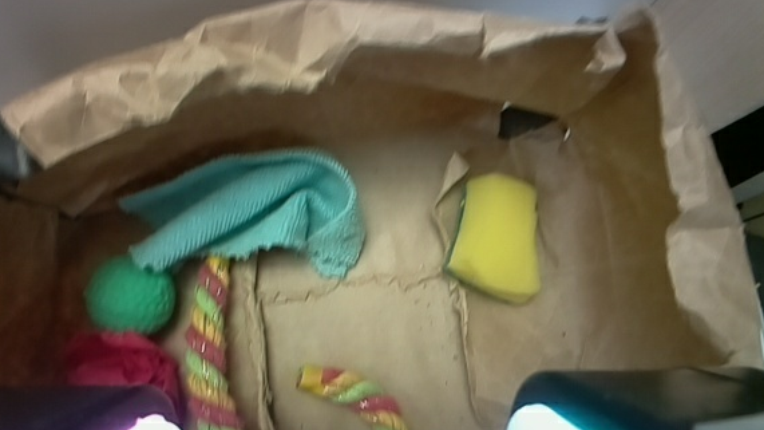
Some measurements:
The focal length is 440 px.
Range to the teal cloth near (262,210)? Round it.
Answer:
22 cm
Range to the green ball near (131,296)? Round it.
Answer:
20 cm
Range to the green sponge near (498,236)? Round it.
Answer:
21 cm
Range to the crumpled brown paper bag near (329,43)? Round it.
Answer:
14 cm
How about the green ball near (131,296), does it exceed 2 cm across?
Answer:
Yes
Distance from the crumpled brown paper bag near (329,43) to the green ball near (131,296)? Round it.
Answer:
14 cm
